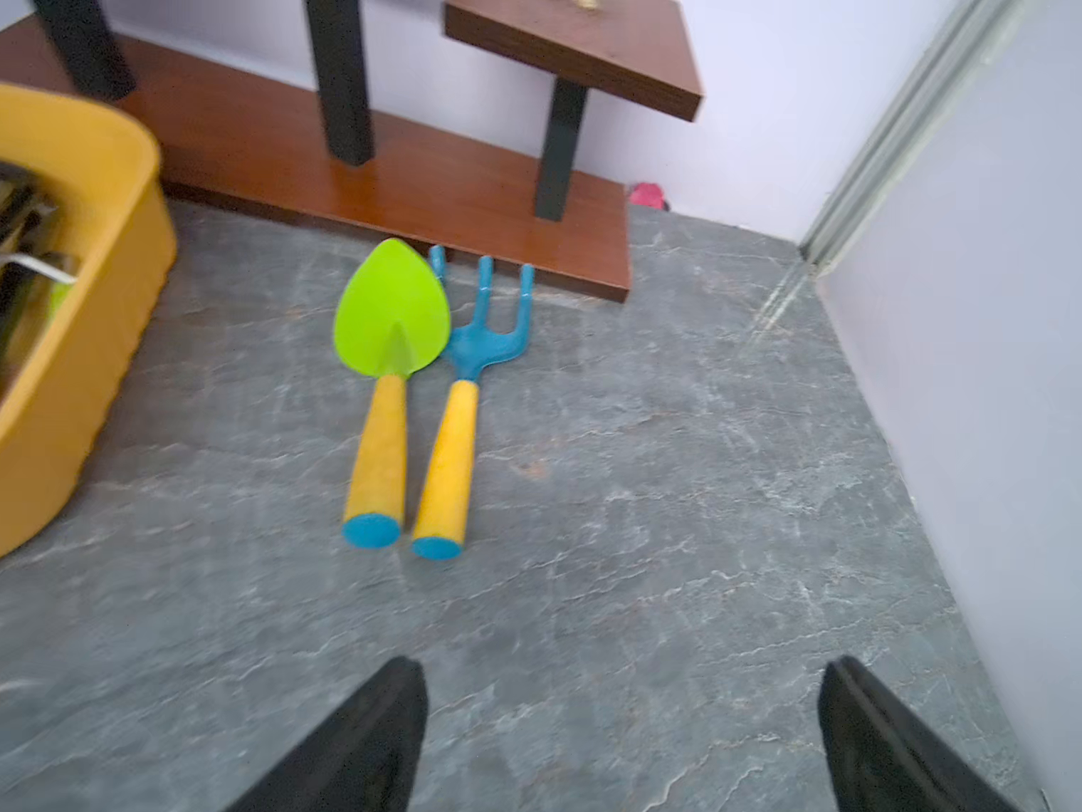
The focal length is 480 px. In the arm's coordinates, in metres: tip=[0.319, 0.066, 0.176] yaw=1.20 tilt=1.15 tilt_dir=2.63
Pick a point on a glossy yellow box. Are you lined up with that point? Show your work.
Glossy yellow box: at (113, 238)
Spot straight below the gripper: (506, 765)
Error right in the image ≈ -0.209 m
Error up in the image ≈ 0.169 m
Image right, in the arm's axes = (cos(yaw), sin(yaw)) = (cos(1.20), sin(1.20)) = (0.362, 0.932)
Image up, in the arm's axes = (-sin(yaw), cos(yaw)) = (-0.932, 0.362)
Move = error right * image right + error up * image up = -0.209 * (0.362, 0.932) + 0.169 * (-0.932, 0.362) = (-0.233, -0.134) m
Target = tip + move = (0.319, 0.066) + (-0.233, -0.134) = (0.086, -0.068) m
Distance to move = sqrt((-0.233)^2 + (-0.134)^2) = 0.269 m
Lined up (within 0.02 m)? 0.269 >= 0.02, so no
